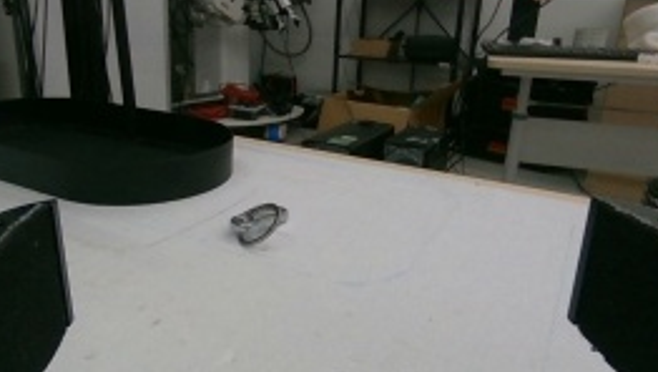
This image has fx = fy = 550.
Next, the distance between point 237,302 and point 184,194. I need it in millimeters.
approximately 145 millimeters

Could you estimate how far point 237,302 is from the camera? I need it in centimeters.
approximately 24.9 centimeters

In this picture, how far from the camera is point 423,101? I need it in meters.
approximately 2.639 meters

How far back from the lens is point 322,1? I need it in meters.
approximately 3.433 meters

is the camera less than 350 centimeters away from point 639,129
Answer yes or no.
yes

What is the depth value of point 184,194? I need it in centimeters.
approximately 37.3 centimeters

